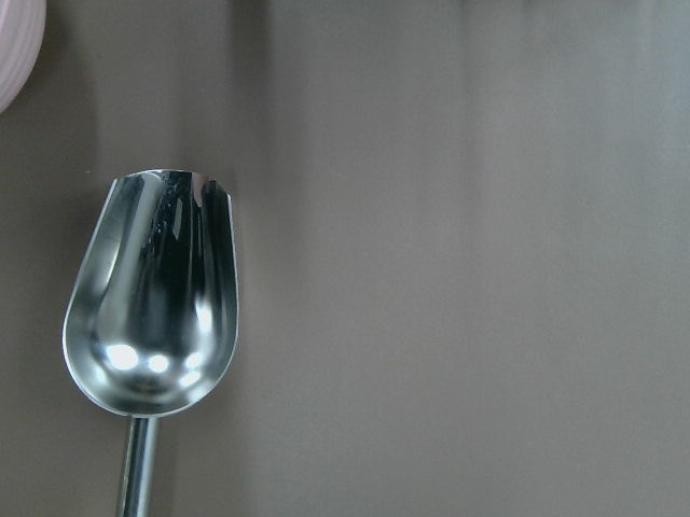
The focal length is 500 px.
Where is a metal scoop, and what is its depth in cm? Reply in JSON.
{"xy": [149, 333], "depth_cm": 28.4}
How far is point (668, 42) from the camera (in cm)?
33.3
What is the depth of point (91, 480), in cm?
32.4
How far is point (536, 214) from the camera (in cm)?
33.5
